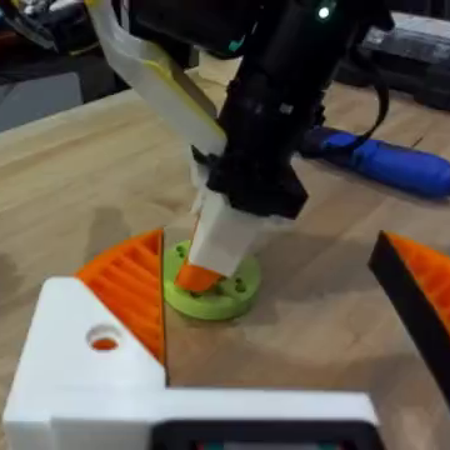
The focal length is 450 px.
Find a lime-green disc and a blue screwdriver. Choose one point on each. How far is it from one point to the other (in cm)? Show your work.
Lime-green disc: pixel (220, 304), depth ≈ 36.7 cm
Blue screwdriver: pixel (409, 169), depth ≈ 50.9 cm
Offset across the image ≈ 26.3 cm
Depth offset = 50.9 − 36.7 = 14.2 cm
Straight-line distance = √(offset across the image² + depth offset²) = √(26.3² + 14.2²) = 29.9 cm
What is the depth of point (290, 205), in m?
0.29
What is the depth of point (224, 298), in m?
0.37
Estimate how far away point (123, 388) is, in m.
0.10
